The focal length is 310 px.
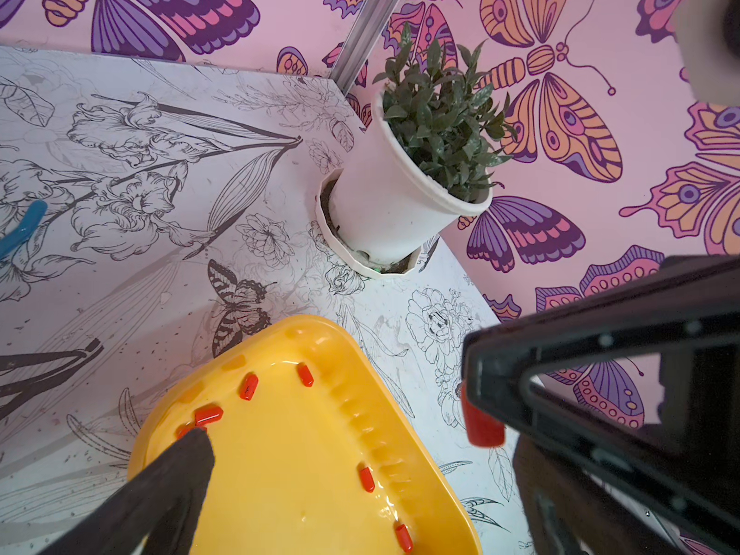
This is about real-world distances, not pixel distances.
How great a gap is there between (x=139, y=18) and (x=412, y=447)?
0.51 m

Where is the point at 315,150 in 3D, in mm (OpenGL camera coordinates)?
(-81, 175, -452)

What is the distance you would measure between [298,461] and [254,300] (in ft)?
0.45

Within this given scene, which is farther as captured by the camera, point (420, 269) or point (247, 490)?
point (420, 269)

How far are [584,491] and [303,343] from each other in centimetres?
23.3

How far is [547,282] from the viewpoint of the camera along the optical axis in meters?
0.52

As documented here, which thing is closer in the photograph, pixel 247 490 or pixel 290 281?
pixel 247 490

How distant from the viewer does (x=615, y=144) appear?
40.3cm

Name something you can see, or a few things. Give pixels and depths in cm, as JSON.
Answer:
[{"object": "butterfly wall", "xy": [561, 144], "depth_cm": 44.0}, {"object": "potted plant", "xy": [436, 114], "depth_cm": 29.5}, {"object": "yellow tray", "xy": [295, 471], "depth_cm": 25.3}, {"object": "table", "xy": [128, 298], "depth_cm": 24.1}, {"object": "red sleeve", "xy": [483, 425], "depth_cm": 8.9}]

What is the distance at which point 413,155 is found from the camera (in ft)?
1.01

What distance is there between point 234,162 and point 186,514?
0.35m

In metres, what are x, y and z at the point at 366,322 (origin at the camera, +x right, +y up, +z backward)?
(-0.004, -0.049, -0.365)

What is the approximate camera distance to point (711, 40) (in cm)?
8.7

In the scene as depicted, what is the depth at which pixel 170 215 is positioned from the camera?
0.949ft

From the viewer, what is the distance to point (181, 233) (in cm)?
28.7

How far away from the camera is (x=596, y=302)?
88 millimetres

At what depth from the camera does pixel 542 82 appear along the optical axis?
0.43m

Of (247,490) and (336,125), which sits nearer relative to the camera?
(247,490)
